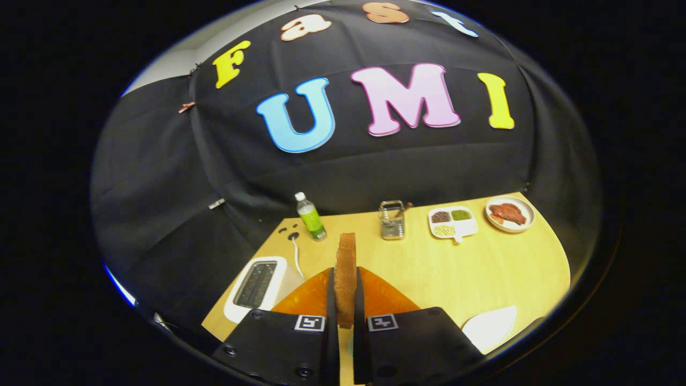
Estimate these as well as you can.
sensor-to-bench at 482,267 distance ... 12.2 in
depth order the spot at 460,197 vs the spot at 343,99 - farther ... the spot at 460,197
estimated 3D distance, the bench at 482,267 to the spot at 383,145 ... 21.3 in
the spot at 351,120 depth (from camera) ... 21.9 in
